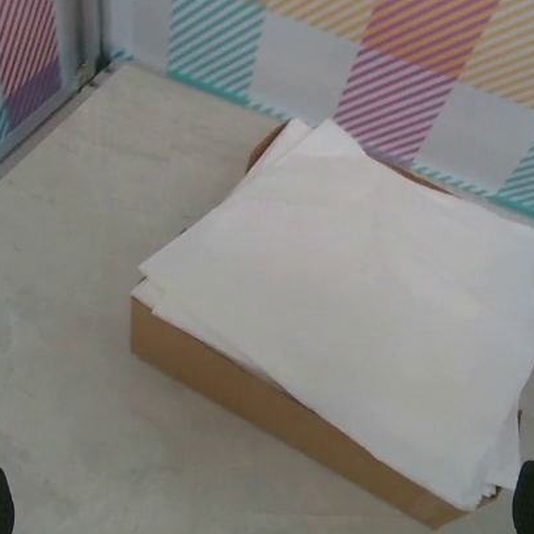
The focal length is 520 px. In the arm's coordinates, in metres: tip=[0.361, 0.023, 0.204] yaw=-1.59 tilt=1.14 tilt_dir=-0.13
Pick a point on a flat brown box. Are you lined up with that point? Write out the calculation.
Flat brown box: pixel (240, 389)
Spot straight below the gripper: below the picture
Offset right in the picture ≈ 0.024 m
Offset up in the picture ≈ 0.102 m
Picture right, in the arm's axes = (cos(yaw), sin(yaw)) = (cos(-1.59), sin(-1.59)) = (-0.019, -1.000)
Picture up, in the arm's axes = (-sin(yaw), cos(yaw)) = (1.000, -0.019)
Move = offset right · picture right + offset up · picture up = 0.024 · (-0.019, -1.000) + 0.102 · (1.000, -0.019) = (0.102, -0.026) m
Target = tip + move = (0.361, 0.023) + (0.102, -0.026) = (0.463, -0.003) m
Distance to move = √(0.102² + (-0.026)²) = 0.105 m
Lined up (within 0.02 m)? 0.105 ≥ 0.02, so no
